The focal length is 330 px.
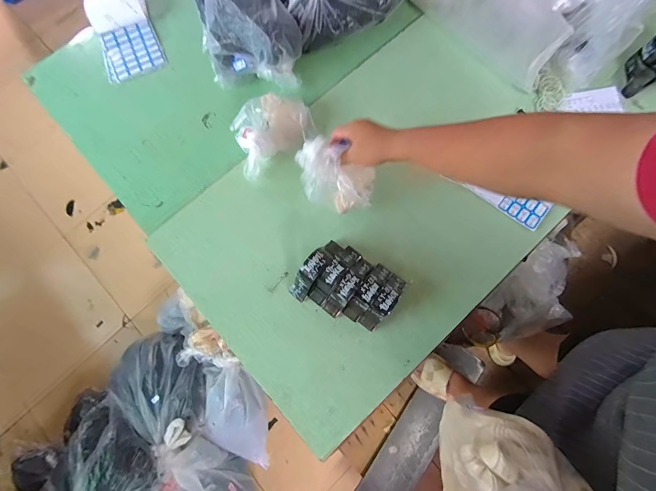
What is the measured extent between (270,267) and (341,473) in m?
0.972

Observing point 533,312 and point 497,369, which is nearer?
point 533,312

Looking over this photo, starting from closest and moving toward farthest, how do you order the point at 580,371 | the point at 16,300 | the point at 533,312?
the point at 580,371, the point at 533,312, the point at 16,300

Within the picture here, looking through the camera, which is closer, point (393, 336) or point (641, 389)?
point (641, 389)

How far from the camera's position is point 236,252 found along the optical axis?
0.631 m

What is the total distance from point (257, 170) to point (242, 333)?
315 millimetres

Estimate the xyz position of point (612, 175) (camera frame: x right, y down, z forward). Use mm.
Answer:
(269, -67, 310)

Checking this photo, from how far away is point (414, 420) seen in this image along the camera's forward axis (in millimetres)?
1091

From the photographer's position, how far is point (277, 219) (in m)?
0.651

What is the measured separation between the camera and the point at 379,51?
748mm

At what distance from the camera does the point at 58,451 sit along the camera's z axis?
1.165 meters

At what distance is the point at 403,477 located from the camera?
103.6 cm

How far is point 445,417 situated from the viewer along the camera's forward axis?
50.3 centimetres

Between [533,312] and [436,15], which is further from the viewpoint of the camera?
[533,312]

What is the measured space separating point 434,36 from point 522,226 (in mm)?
471

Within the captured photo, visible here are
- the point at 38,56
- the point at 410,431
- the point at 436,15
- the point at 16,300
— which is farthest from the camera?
the point at 38,56

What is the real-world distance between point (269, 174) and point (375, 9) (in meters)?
0.402

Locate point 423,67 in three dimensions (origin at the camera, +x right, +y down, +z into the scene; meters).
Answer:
(0.221, -0.411, 0.756)

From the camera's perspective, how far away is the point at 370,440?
109.6 cm

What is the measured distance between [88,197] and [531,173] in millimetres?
1684

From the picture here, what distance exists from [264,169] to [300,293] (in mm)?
262

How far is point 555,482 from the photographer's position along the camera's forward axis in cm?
33.7

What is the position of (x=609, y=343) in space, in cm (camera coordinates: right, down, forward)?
(48.5, 16.8, 56.4)
